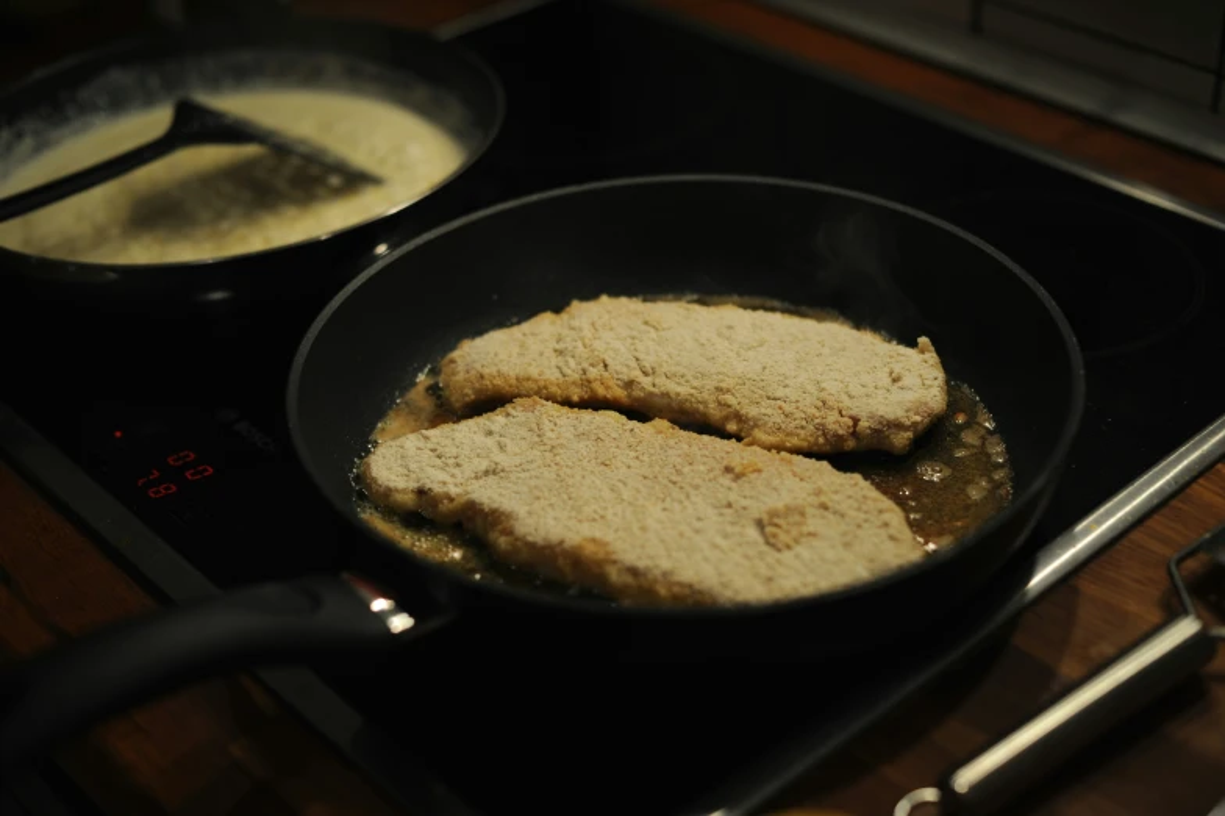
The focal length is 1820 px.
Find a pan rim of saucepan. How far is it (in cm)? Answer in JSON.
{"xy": [692, 612], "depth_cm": 55.7}
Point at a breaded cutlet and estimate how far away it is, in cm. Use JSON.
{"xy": [642, 505], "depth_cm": 64.6}
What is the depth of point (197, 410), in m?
0.768
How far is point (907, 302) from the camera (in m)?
0.765
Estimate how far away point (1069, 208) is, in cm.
83.4
